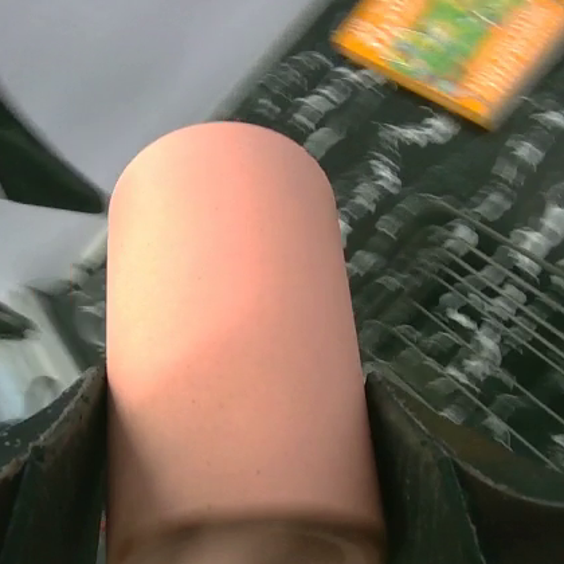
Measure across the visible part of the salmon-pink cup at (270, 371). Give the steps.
True size ~ 6.1 cm
Edge pixels: (108, 371), (361, 371)
Apparent size = 361 - 108 = 253 px
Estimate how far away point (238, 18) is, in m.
0.664
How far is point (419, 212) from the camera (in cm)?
51.1
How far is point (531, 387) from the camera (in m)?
0.431
